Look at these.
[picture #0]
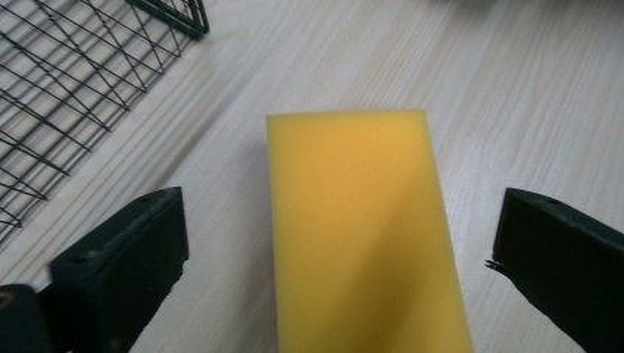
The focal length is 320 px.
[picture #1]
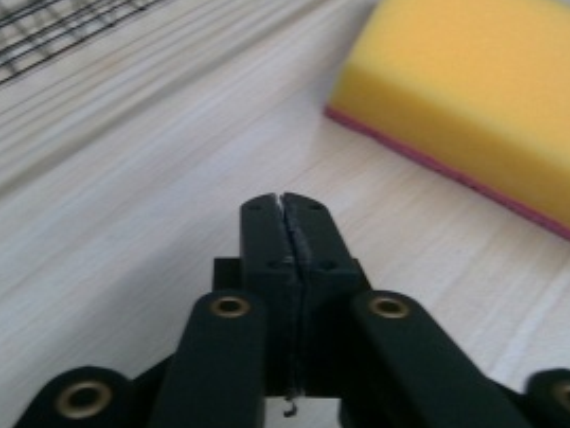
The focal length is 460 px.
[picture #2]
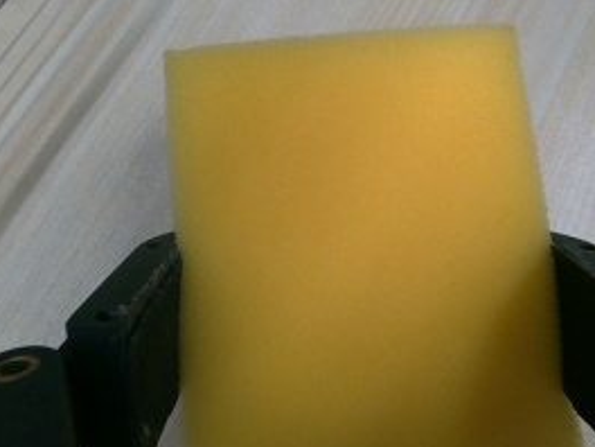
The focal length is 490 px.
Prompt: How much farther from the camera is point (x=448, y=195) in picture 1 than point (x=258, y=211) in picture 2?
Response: 0.086 metres

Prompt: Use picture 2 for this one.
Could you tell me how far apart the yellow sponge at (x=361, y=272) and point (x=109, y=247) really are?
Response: 0.075 metres

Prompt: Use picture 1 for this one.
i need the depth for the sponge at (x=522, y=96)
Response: 0.155 metres

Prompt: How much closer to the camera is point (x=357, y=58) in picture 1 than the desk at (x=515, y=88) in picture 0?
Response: 0.039 metres

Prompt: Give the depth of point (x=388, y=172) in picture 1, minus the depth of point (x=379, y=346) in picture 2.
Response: 0.088 metres

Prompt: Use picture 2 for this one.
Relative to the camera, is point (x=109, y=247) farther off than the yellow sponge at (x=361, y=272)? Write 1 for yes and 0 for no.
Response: 1

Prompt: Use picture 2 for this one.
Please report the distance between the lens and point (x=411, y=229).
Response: 0.078 metres

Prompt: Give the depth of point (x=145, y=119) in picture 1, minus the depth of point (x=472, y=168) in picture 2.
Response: 0.075 metres

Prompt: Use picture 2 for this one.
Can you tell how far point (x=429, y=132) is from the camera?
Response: 0.078 metres

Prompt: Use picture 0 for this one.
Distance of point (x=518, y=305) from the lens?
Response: 0.151 metres

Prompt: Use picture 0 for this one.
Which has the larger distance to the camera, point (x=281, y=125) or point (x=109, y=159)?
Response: Point (x=109, y=159)

